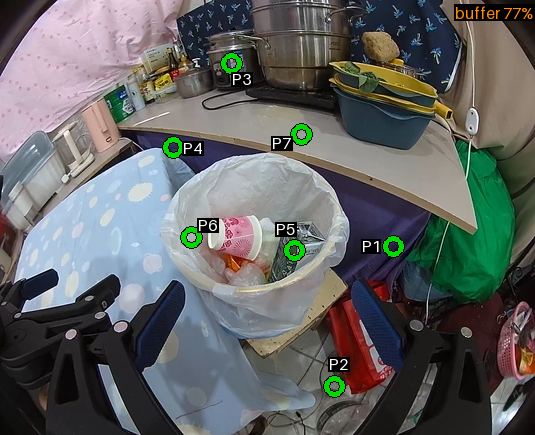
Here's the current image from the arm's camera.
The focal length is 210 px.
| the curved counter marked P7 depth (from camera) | 15.3 in |
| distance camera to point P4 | 27.6 in |
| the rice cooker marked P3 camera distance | 22.7 in |
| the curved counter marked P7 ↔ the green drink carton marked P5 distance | 10.1 in |
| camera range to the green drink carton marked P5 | 9.9 in |
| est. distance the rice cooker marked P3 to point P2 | 52.6 in |
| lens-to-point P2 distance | 25.7 in |
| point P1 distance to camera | 19.1 in |
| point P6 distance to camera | 11.9 in |
